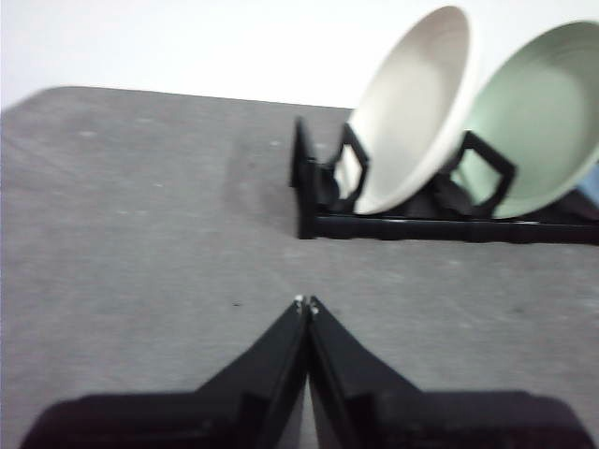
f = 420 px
tool-frame move to the green plate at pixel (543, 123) (meters; use signs: + is right and down and forward): (0.237, -0.018, 0.321)
